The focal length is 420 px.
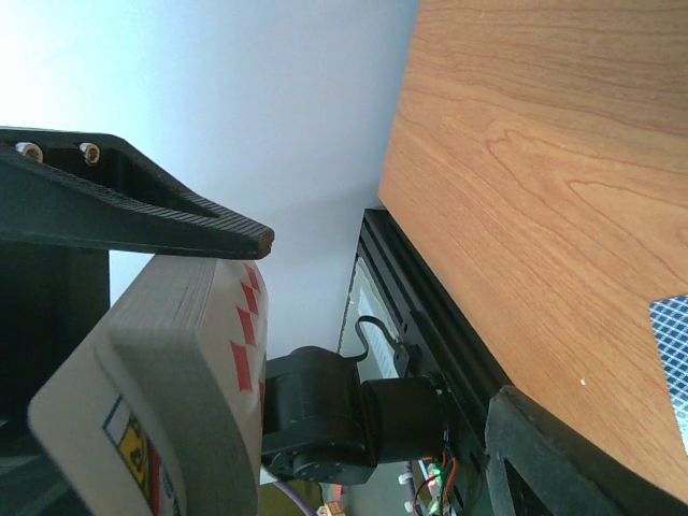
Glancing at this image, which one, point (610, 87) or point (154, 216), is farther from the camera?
point (610, 87)

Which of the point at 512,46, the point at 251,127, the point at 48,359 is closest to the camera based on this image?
the point at 48,359

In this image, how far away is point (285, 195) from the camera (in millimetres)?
541

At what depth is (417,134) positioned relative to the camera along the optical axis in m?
0.409

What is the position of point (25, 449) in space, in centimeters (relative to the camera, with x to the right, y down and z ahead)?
(-9.1, 5.5, 11.8)

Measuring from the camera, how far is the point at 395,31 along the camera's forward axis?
466mm

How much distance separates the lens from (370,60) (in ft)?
1.565

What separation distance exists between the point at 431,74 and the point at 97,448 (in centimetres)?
39.8

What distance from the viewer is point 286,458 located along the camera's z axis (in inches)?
10.73

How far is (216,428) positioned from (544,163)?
0.234 metres

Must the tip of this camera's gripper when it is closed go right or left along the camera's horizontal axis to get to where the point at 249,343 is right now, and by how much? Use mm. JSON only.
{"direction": "left", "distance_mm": 21}

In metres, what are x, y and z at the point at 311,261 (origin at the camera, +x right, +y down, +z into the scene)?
(-0.048, 0.006, 0.602)

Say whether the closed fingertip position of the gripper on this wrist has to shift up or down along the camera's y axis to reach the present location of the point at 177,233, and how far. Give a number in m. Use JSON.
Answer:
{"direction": "up", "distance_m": 0.039}

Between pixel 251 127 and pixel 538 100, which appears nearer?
pixel 538 100

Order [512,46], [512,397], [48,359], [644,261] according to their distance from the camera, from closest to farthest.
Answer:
[512,397], [48,359], [644,261], [512,46]

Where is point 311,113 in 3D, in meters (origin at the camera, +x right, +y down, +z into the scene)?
(-0.039, -0.169, 0.494)

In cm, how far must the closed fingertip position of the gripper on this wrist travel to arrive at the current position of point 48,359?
10.4

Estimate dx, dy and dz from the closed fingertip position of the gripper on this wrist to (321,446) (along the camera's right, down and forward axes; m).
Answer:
(-0.016, 0.087, 0.173)

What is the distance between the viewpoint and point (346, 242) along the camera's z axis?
59.8 cm

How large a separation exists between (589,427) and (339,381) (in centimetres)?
15.6

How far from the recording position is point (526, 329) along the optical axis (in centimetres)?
25.0

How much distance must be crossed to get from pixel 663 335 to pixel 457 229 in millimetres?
176

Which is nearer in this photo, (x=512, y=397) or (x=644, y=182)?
(x=512, y=397)

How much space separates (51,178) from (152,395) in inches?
2.38

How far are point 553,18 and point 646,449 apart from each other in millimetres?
225

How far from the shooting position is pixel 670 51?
17.2 centimetres

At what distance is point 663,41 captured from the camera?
0.175 meters
